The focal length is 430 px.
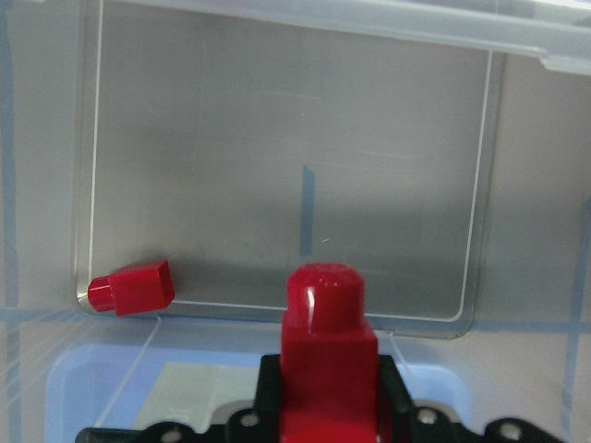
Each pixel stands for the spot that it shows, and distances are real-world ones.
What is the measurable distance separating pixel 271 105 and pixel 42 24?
18.4 centimetres

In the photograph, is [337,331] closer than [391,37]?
Yes

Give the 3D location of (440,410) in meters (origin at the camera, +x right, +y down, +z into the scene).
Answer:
(0.043, 0.058, 0.130)

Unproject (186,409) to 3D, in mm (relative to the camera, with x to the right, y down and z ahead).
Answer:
(-59, 98, 222)

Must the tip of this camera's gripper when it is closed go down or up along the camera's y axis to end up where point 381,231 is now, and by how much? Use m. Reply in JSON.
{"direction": "up", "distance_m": 0.050}

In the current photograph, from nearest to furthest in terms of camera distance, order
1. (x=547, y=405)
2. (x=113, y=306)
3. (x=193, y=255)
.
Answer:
(x=113, y=306) < (x=193, y=255) < (x=547, y=405)

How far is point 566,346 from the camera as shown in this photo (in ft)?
1.214

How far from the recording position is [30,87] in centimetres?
32.8

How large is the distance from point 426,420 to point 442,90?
0.293 metres

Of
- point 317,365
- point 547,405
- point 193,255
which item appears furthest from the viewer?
point 547,405

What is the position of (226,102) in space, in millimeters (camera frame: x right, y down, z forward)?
(-57, -93, 336)

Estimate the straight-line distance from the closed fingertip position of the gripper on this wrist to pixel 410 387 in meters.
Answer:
0.217

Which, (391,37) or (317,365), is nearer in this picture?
(317,365)

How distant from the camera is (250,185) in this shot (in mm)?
343

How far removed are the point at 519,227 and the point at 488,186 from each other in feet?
0.146

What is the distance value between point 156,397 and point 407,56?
30.0 cm

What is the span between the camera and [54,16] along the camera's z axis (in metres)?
0.324

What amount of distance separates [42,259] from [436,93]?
0.343 metres

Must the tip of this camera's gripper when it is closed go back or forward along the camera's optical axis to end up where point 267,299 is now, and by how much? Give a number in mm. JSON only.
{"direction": "forward", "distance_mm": 192}

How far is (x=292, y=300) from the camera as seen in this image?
149mm

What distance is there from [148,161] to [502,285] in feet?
1.017

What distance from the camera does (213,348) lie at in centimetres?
33.1

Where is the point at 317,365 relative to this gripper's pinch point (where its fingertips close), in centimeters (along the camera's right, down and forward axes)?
(-0.6, -1.2, -2.3)

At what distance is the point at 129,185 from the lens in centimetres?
33.8

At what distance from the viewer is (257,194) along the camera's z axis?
1.127 feet

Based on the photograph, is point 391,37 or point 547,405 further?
point 547,405

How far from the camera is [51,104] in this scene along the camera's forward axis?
1.080 feet
